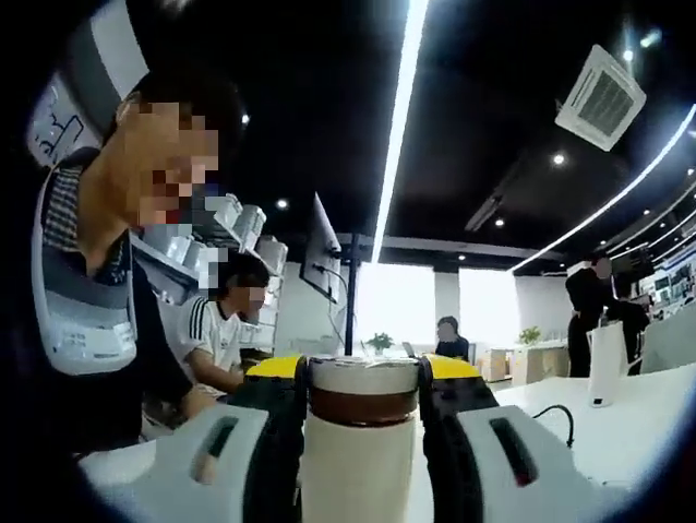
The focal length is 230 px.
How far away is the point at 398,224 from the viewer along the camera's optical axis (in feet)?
12.58

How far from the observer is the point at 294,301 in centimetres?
428.1

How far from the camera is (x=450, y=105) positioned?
5.422 feet

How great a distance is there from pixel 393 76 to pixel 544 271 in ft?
18.11

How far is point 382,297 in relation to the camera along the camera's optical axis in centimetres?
433.7

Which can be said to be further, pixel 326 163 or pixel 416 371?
pixel 326 163

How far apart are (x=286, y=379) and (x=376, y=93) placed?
2.28 meters

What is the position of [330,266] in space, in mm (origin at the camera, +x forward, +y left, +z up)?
(1030, 80, -24)

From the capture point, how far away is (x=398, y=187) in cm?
295.5

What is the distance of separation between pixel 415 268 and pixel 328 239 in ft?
12.60

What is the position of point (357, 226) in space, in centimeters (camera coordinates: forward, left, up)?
(390.6, -15.8, 59.6)

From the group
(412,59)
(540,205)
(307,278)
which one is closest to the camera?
(307,278)

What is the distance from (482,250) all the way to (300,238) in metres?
3.63

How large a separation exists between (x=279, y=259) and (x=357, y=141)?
1946 mm

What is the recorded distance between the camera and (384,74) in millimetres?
1502

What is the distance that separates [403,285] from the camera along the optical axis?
174.88 inches

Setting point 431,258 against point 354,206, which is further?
point 431,258

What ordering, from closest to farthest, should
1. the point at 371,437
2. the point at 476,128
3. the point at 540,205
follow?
the point at 371,437, the point at 476,128, the point at 540,205

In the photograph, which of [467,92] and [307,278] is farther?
[467,92]

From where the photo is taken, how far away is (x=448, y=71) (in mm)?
1316

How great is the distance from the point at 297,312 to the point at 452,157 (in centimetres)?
360.4

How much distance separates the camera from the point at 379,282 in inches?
175.65

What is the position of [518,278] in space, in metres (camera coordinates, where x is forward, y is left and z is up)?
(4.334, -3.988, -0.447)
